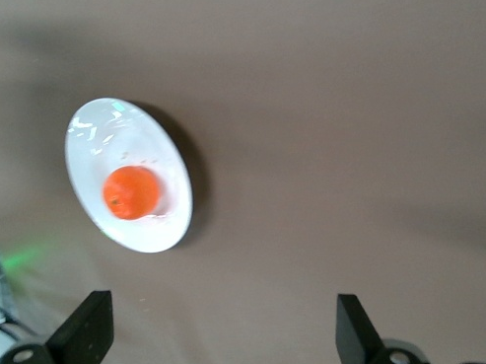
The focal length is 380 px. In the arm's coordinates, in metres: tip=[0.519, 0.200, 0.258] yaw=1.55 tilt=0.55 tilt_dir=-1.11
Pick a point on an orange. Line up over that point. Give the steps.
Orange: at (130, 192)
Spot straight below the gripper: (365, 139)
Offset right in the picture: about -0.276 m
Offset up in the picture: about -0.092 m
Picture right, in the arm's axes = (cos(yaw), sin(yaw)) = (cos(1.55), sin(1.55)) = (0.021, 1.000)
Picture up, in the arm's axes = (-sin(yaw), cos(yaw)) = (-1.000, 0.021)
Move = offset right * picture right + offset up * picture up = -0.276 * (0.021, 1.000) + (-0.092) * (-1.000, 0.021) = (0.086, -0.278) m
Goal = tip + move = (0.519, 0.200) + (0.086, -0.278) = (0.605, -0.078) m
Distance to move = sqrt(0.086^2 + (-0.278)^2) = 0.291 m
Lined up already (within 0.02 m)? 0.291 >= 0.02, so no
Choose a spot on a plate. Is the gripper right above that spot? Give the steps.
Plate: at (117, 137)
Spot straight below the gripper: (365, 139)
Offset right in the picture: about -0.335 m
Offset up in the picture: about -0.037 m
Picture right, in the arm's axes = (cos(yaw), sin(yaw)) = (cos(1.55), sin(1.55)) = (0.021, 1.000)
Picture up, in the arm's axes = (-sin(yaw), cos(yaw)) = (-1.000, 0.021)
Move = offset right * picture right + offset up * picture up = -0.335 * (0.021, 1.000) + (-0.037) * (-1.000, 0.021) = (0.030, -0.336) m
Goal = tip + move = (0.519, 0.200) + (0.030, -0.336) = (0.549, -0.136) m
Distance to move = sqrt(0.030^2 + (-0.336)^2) = 0.337 m
Lined up (within 0.02 m)? 0.337 >= 0.02, so no
